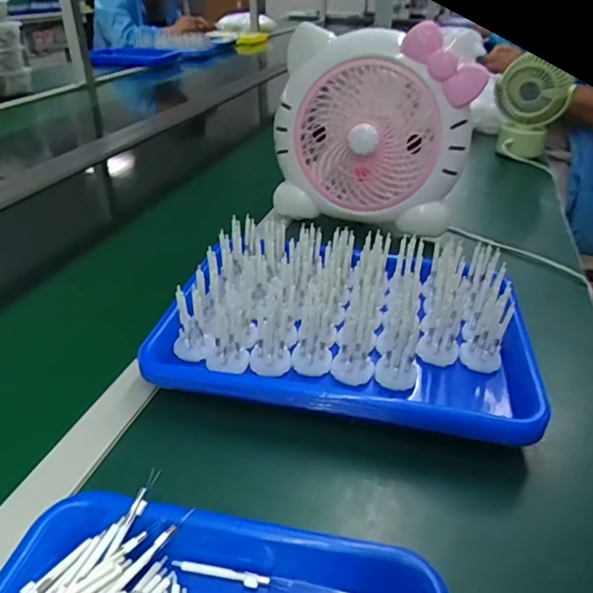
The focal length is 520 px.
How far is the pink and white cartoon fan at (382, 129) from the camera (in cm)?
65.8
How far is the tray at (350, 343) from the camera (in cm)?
47.8
